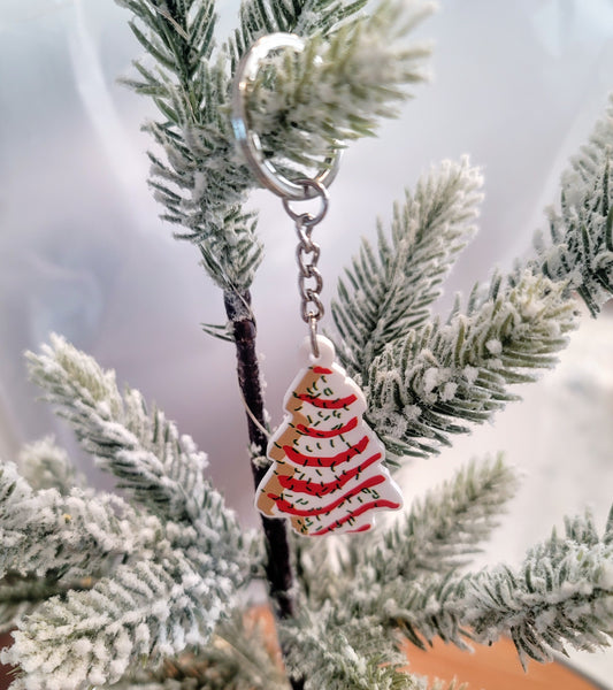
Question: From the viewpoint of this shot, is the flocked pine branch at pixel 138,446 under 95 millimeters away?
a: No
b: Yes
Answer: a

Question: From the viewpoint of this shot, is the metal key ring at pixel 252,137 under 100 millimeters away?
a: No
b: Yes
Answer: a

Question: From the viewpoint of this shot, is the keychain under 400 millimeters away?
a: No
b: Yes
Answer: b

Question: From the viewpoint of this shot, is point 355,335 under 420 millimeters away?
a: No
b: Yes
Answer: b

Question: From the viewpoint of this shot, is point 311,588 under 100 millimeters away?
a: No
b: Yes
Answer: a

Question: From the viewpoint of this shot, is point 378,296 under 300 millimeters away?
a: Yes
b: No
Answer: a

